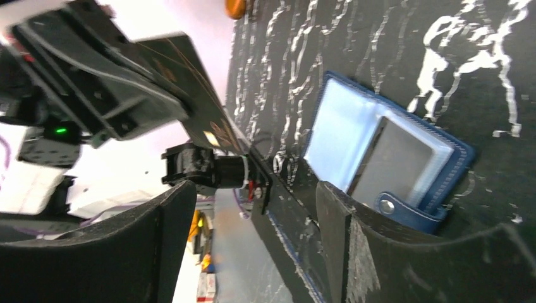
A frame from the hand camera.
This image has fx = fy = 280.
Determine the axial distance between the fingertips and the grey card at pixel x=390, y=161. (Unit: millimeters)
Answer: Approximately 43 millimetres
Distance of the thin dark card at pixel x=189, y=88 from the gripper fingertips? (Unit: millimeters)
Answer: Approximately 73 millimetres
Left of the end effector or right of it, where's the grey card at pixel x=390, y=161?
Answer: Right
